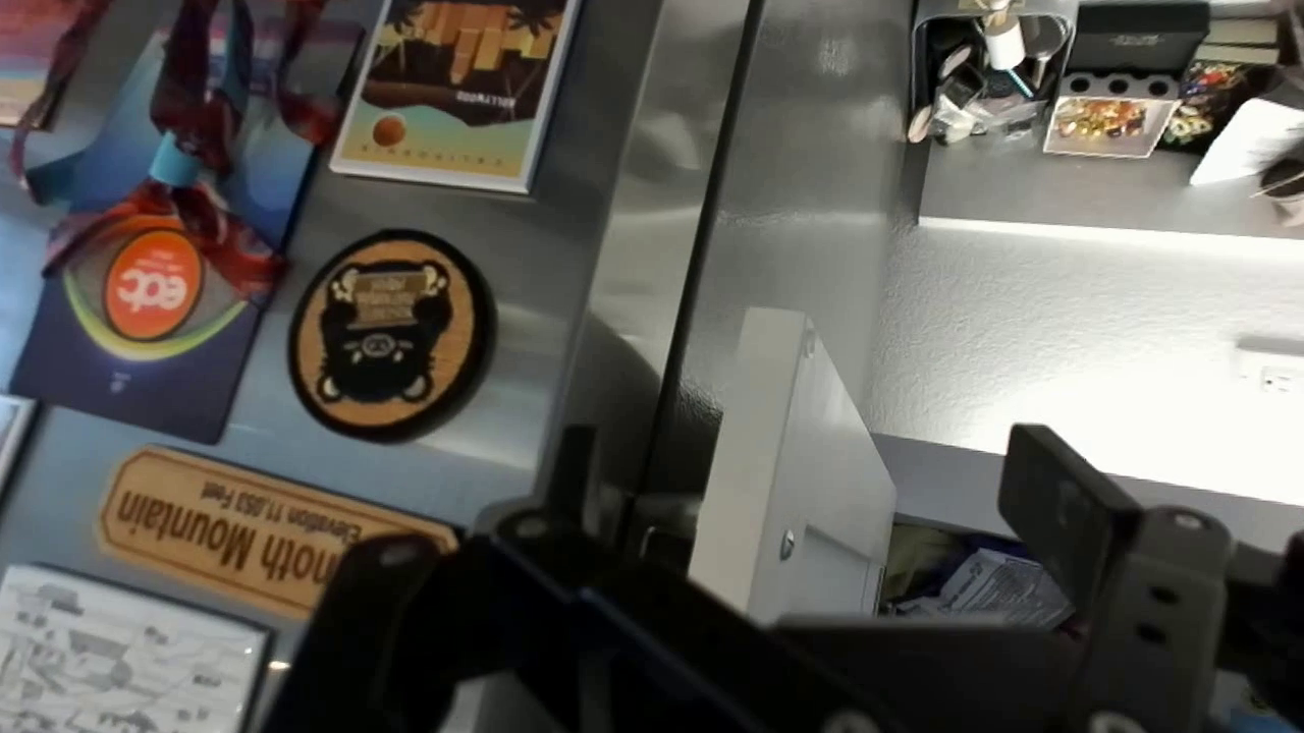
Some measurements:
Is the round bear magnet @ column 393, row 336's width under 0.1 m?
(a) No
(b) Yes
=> b
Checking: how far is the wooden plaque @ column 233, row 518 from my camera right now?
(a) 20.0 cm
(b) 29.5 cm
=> a
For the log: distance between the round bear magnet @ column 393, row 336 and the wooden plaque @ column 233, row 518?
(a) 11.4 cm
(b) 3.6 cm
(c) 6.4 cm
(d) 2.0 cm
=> c
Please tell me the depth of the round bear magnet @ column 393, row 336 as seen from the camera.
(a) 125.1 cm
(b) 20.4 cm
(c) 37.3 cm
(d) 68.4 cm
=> b
